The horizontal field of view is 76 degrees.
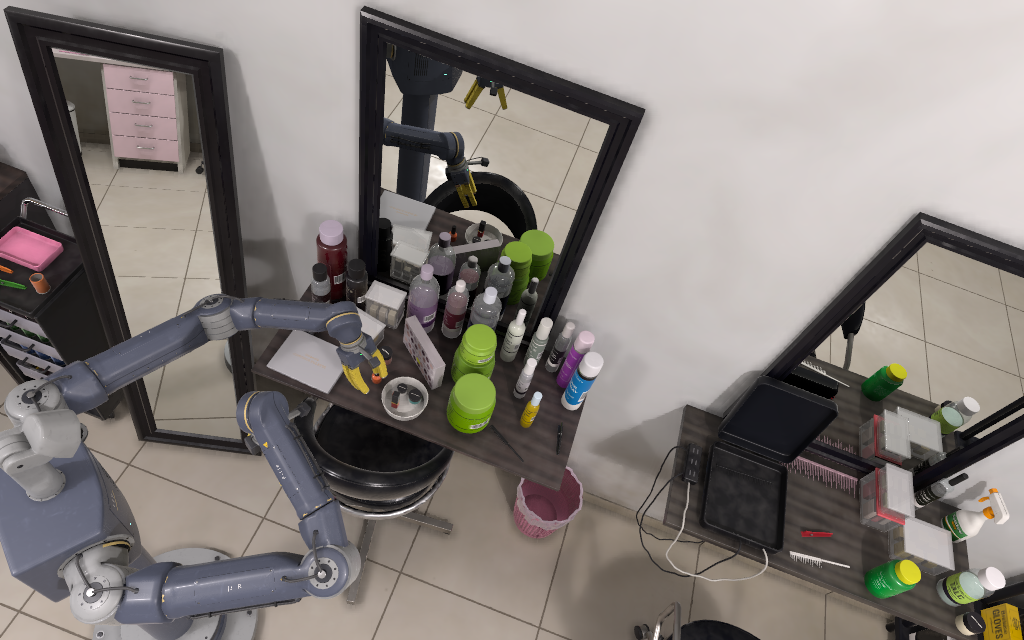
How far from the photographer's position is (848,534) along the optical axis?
6.737 ft

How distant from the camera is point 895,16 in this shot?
1.166 meters

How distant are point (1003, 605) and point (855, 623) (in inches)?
26.48

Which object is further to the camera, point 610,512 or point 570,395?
point 610,512

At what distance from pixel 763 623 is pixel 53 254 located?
310.6cm

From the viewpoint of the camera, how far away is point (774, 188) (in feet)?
4.920

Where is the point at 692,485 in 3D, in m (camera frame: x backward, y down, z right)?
(-2.047, 0.513, 0.559)

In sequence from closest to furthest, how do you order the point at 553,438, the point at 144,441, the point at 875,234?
the point at 875,234, the point at 553,438, the point at 144,441

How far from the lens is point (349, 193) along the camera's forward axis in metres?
1.952

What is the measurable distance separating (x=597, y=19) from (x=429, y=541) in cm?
215.9

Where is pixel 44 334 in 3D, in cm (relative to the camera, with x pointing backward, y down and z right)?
(-222.9, 4.9, -157.7)

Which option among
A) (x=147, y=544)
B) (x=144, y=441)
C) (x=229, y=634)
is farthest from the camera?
(x=144, y=441)

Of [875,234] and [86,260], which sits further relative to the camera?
[86,260]

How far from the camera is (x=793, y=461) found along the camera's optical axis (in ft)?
7.114

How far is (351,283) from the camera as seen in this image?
6.706ft

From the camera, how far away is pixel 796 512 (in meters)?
2.063

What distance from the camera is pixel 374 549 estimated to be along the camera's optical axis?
2703 millimetres

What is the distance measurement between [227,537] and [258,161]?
5.027 ft

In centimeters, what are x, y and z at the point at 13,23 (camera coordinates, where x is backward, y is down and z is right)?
(-159.7, -71.6, -120.5)

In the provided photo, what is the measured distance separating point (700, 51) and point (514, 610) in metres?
2.211

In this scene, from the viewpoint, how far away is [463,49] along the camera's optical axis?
1.449 metres

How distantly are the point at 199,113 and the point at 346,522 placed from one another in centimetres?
171.0
